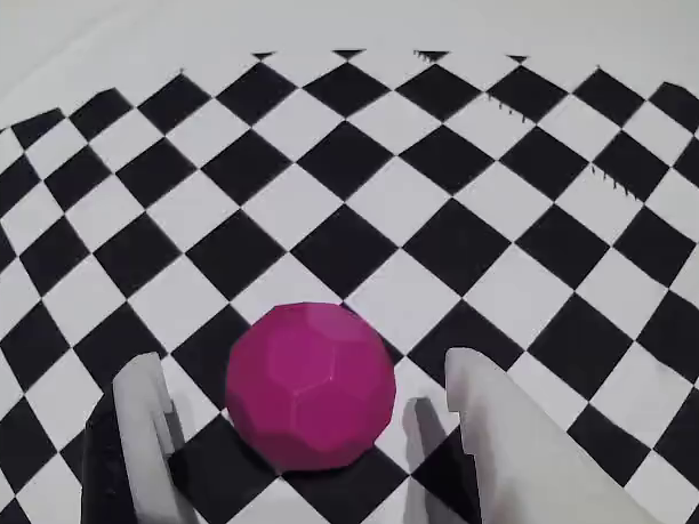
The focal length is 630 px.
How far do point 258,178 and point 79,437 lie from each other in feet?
0.285

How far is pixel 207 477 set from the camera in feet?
0.426

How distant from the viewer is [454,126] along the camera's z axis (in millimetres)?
177

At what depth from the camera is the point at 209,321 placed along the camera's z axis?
0.492 ft

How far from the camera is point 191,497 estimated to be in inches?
5.02

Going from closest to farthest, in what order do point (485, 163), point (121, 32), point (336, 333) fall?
point (336, 333) → point (485, 163) → point (121, 32)

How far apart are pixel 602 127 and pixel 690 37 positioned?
3.09 inches

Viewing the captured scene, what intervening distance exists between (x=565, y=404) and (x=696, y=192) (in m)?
0.082

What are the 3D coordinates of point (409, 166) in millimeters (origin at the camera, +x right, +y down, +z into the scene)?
(16, -26, 171)

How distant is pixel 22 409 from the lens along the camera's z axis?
0.454ft

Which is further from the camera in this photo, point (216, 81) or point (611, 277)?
point (216, 81)

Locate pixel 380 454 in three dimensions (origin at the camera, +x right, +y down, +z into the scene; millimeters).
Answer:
(6, 42, 131)

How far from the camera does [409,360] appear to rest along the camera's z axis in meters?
0.143

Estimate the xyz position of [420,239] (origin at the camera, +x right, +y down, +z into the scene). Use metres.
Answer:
(0.018, -0.006, 0.159)

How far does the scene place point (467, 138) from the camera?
0.573 feet

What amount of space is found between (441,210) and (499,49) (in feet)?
0.232

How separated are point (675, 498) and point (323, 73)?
160mm

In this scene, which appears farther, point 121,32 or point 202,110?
point 121,32

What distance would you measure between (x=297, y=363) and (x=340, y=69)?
0.114 meters

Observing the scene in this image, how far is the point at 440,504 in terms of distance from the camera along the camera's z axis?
12.5cm

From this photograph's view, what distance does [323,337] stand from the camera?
0.113 m

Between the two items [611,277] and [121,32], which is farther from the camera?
[121,32]

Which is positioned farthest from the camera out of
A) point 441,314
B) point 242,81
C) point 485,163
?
point 242,81
